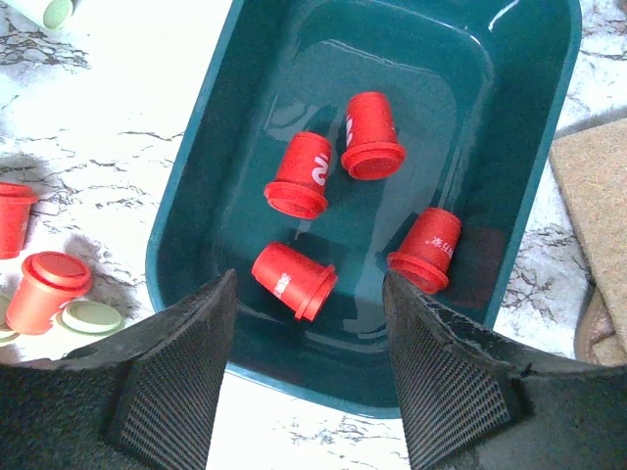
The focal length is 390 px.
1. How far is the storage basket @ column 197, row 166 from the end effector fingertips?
86 millimetres.
